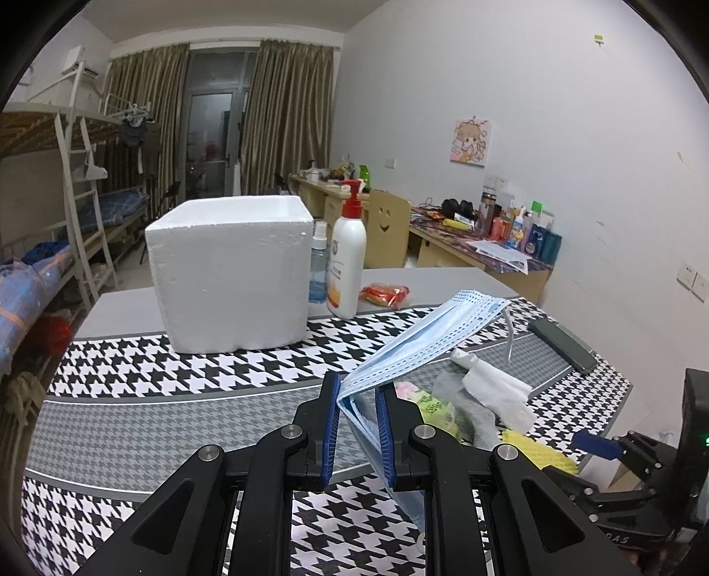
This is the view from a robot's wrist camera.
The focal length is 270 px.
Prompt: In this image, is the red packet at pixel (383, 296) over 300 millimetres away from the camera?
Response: yes

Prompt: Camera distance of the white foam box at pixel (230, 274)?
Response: 255 millimetres

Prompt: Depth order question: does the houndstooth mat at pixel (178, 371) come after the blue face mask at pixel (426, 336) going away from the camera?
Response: yes

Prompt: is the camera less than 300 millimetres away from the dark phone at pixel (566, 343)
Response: no

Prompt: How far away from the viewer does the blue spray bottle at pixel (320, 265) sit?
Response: 412 millimetres

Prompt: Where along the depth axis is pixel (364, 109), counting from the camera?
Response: 2385 millimetres

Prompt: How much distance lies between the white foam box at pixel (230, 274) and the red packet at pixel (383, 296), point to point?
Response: 260 millimetres

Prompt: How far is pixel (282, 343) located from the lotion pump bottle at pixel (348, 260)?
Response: 137 millimetres

